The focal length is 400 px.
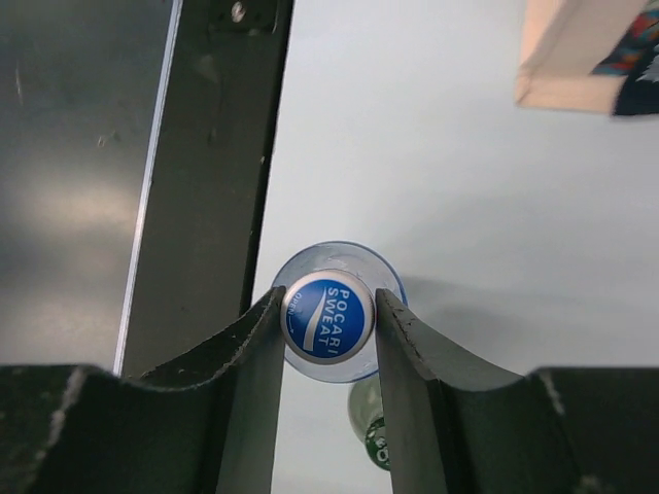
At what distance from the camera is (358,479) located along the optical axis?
362 mm

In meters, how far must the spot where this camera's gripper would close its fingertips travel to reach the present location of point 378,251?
0.229

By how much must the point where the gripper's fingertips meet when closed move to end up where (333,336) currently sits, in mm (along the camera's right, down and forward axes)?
(1, 10, -25)

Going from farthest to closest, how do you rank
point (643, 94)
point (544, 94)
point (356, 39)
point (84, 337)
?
1. point (84, 337)
2. point (356, 39)
3. point (544, 94)
4. point (643, 94)

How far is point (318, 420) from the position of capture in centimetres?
37.3

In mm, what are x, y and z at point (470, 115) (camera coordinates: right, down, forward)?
(125, -122, 367)

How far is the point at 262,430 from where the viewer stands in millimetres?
93

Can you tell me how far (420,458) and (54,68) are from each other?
56.5 cm

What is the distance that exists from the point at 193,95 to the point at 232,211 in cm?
13.2

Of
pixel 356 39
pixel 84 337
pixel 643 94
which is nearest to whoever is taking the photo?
pixel 643 94

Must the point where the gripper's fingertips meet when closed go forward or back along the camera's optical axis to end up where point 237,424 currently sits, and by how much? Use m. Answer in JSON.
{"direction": "back", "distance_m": 0.080}

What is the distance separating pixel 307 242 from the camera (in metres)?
0.387

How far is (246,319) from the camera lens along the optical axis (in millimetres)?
109

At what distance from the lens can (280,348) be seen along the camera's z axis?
0.406 feet

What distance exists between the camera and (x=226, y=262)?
398mm

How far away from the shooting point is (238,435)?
7.0cm

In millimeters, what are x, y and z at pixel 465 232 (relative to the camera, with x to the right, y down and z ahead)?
(118, -15, 360)

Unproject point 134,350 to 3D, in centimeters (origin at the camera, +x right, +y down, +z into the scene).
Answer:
(-20.4, 10.3, 40.9)

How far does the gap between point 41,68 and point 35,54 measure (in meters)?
0.021

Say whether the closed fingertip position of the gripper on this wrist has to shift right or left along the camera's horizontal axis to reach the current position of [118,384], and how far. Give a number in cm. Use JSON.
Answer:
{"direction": "left", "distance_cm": 1.9}

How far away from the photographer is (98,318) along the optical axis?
1.377ft

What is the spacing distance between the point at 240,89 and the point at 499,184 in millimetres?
270

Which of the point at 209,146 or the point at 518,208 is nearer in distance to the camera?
the point at 518,208

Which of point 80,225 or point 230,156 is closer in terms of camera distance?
point 230,156

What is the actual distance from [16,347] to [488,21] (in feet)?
1.933

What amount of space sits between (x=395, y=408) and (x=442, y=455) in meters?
0.035
